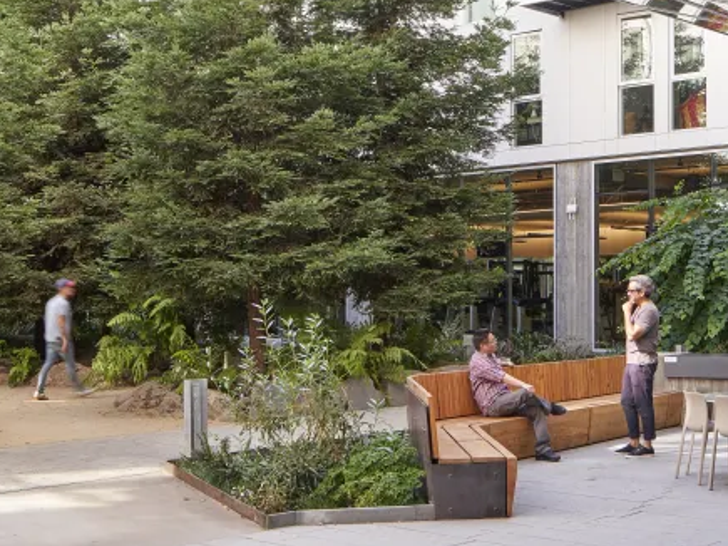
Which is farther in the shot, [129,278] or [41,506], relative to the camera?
[129,278]

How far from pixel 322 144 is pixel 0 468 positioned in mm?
6508

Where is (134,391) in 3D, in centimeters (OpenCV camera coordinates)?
(-297, 153, 1655)

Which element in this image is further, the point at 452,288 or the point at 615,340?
the point at 615,340

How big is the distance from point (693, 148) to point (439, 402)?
9.91 m

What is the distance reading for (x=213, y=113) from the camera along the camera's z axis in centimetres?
1660

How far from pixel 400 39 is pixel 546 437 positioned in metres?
7.73

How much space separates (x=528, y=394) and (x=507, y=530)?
3.16m

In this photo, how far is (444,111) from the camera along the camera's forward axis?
17.8 meters

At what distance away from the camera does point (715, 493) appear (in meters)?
9.68

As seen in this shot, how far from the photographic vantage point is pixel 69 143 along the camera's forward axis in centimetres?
1972

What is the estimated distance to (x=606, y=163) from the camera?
2109 centimetres

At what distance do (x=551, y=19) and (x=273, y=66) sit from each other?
7.15 meters

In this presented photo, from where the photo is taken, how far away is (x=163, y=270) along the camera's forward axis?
17.1 meters

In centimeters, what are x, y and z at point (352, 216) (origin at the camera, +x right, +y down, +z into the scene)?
(-14, -77, 1671)

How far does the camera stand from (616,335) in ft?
69.0

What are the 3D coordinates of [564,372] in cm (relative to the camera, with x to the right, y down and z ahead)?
(221, 109, 1333)

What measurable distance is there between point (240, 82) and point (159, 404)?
4.31 meters

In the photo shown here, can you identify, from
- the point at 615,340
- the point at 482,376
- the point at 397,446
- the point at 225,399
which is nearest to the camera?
the point at 397,446

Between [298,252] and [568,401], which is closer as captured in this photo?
[568,401]

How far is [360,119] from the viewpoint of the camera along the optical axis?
16.7m

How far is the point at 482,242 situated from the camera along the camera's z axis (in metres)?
18.2

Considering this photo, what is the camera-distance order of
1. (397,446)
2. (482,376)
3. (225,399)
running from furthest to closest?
(225,399), (482,376), (397,446)
